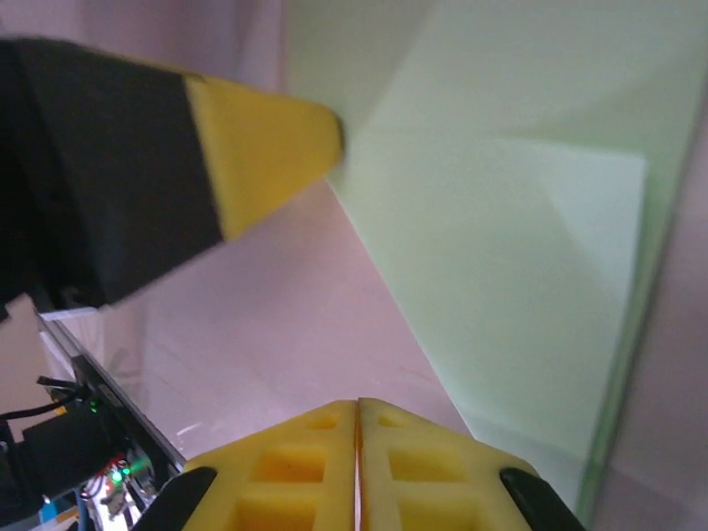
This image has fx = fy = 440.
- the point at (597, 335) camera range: 8 centimeters.
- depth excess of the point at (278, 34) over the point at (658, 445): 4 centimeters.
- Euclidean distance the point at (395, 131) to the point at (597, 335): 6 centimeters.
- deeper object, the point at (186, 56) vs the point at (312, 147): The point at (186, 56).
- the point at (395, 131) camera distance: 11 centimeters.
